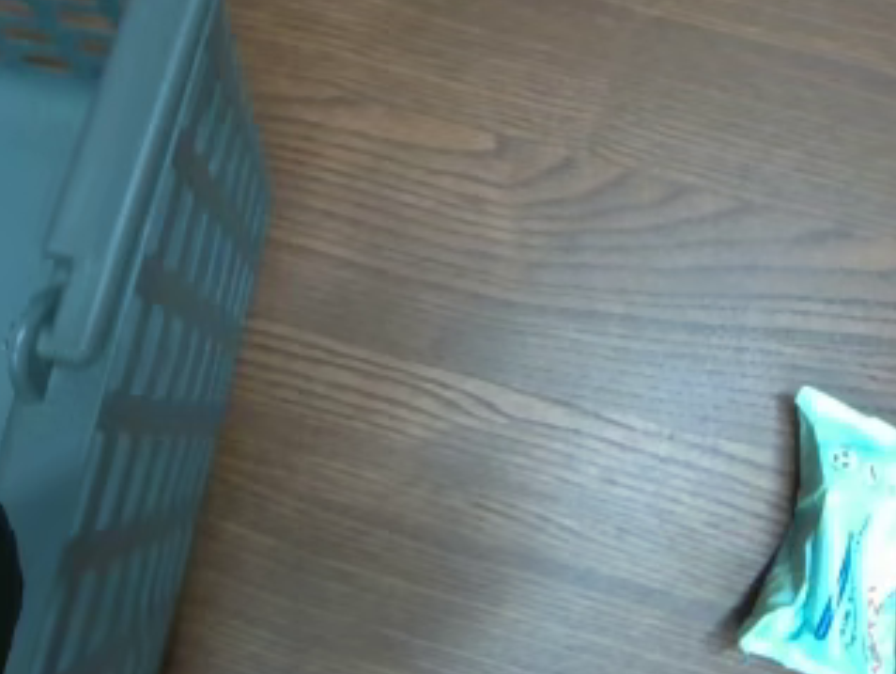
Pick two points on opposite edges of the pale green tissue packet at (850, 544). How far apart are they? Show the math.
Actual size ≈ 11.7 cm
Opposite edges: (806, 673), (892, 426)
Apparent size = √((892 − 806)² + (673 − 426)²) = 262 px
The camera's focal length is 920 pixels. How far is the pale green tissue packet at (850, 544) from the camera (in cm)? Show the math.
Distance = focal length × actual size / apparent size = 920 × 11.7 / 262 = 41.1 cm
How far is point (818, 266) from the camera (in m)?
0.46
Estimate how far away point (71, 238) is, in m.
0.17
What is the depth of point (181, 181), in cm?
28.1
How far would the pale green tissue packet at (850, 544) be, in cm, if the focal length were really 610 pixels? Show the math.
Distance = focal length × actual size / apparent size = 610 × 11.7 / 262 = 27.2 cm
